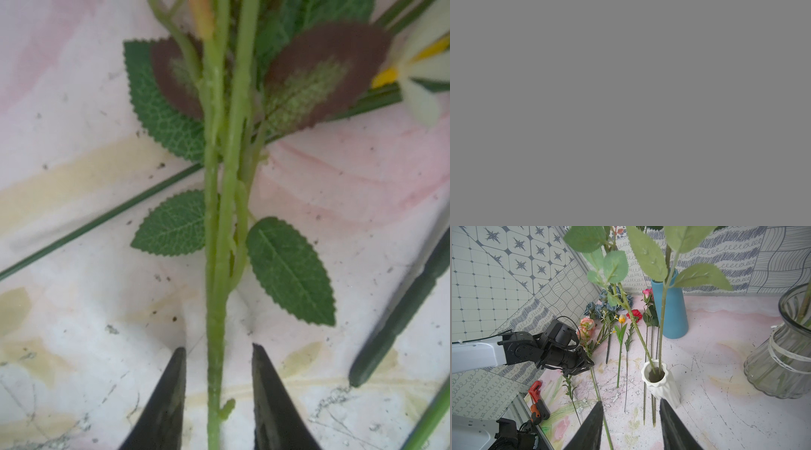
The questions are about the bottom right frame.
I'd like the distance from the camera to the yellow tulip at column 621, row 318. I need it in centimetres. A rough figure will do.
61cm

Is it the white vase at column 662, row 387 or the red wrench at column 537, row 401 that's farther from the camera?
The red wrench

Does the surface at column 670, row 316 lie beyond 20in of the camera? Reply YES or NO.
NO

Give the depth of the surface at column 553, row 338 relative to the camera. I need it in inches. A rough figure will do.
14in

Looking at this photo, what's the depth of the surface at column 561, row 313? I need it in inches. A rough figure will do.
29in

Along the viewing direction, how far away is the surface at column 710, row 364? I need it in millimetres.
370mm

